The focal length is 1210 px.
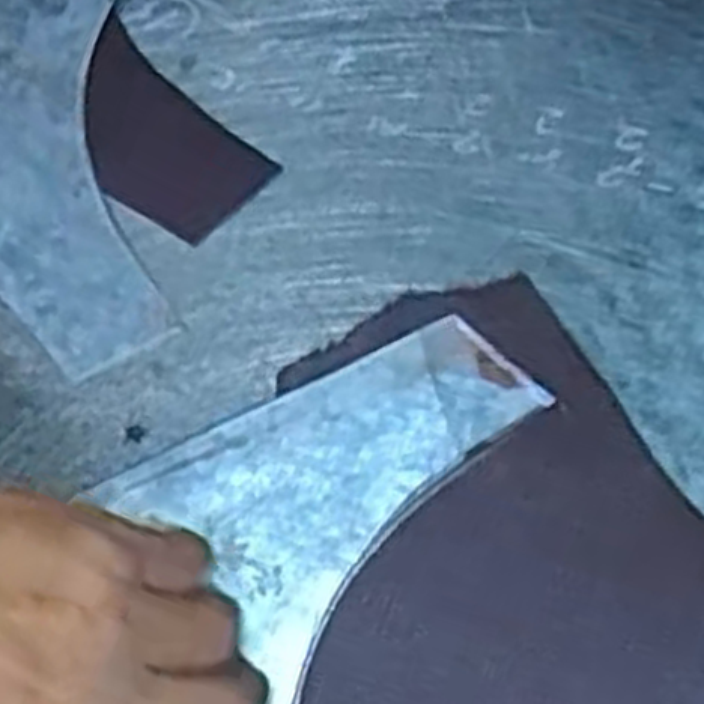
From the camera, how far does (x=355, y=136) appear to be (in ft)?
1.509

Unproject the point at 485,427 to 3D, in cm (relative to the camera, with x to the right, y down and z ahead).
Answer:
(4.4, 2.5, 40.0)

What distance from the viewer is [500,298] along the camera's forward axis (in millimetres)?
426

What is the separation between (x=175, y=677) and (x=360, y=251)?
0.609 feet

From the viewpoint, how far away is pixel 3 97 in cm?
46.3

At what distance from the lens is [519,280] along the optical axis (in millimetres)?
429

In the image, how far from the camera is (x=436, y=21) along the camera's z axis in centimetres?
47.9

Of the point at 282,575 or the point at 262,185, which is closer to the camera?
the point at 282,575

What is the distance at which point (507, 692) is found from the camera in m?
0.366

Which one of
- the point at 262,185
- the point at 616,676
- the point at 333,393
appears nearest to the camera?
the point at 616,676

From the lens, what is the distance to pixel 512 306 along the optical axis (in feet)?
1.394

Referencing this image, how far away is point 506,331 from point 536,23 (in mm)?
135

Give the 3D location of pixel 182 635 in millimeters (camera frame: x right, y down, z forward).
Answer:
(-44, 73, 307)

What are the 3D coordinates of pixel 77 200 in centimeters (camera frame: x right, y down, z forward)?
(-10.2, -5.6, 44.4)

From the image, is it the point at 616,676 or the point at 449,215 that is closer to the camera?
the point at 616,676

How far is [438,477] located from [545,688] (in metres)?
0.073

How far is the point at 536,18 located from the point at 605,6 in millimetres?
28

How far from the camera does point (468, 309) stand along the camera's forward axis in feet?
1.389

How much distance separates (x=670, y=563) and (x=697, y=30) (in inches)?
8.55

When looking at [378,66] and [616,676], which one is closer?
[616,676]

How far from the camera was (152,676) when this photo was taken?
0.296 metres

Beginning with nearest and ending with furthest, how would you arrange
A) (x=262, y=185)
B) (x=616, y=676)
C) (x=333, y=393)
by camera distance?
(x=616, y=676), (x=333, y=393), (x=262, y=185)

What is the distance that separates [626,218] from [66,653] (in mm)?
263
